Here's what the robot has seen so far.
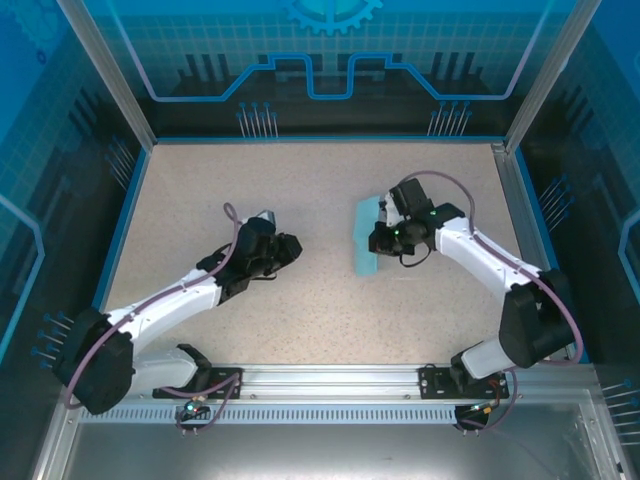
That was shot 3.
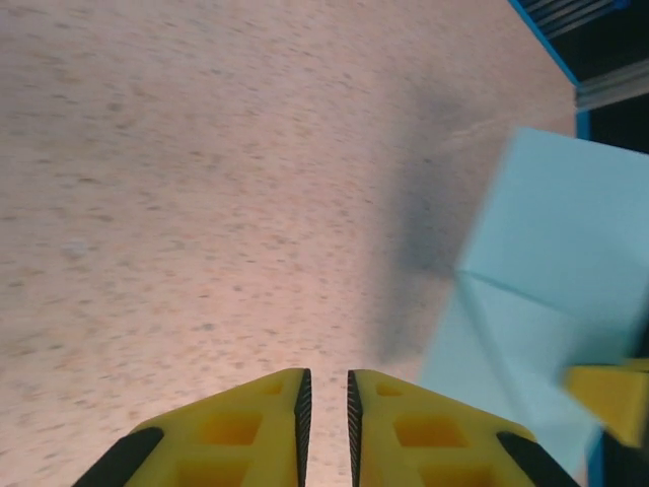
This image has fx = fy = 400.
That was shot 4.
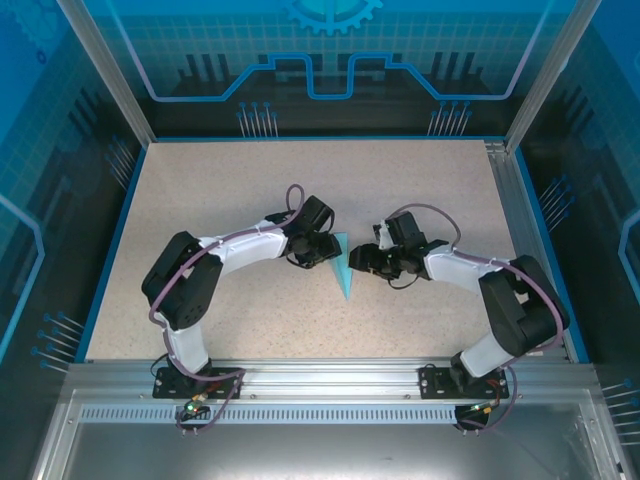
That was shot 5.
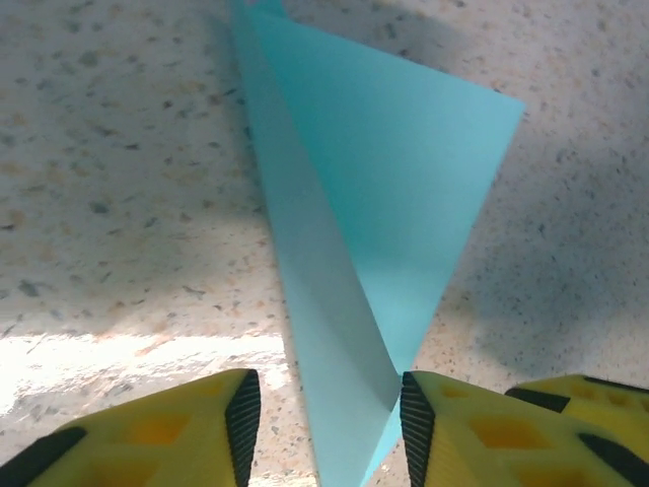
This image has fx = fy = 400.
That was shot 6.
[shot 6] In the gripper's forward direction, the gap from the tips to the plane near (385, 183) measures 0.055 m.
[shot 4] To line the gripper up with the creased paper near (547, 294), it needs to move 0.123 m to the right.
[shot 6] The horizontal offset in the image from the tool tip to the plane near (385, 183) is 0.017 m to the right.
